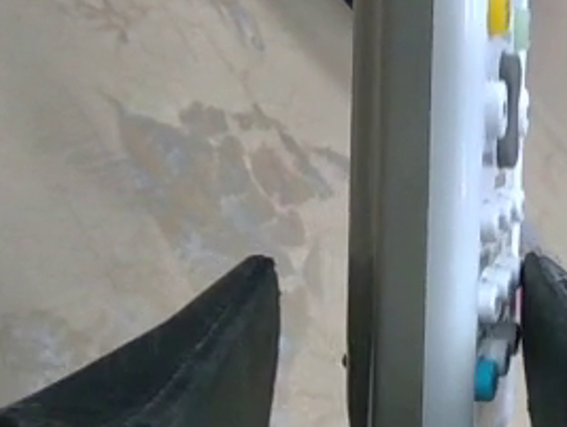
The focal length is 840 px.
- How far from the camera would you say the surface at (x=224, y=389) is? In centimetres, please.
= 10.5
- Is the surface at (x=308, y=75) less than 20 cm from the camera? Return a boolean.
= false
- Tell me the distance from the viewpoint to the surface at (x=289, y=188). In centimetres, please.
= 33.2
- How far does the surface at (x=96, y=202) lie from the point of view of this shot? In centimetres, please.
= 28.4
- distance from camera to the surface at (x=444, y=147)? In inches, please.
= 4.0
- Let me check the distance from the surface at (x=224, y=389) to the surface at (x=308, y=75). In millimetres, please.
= 270
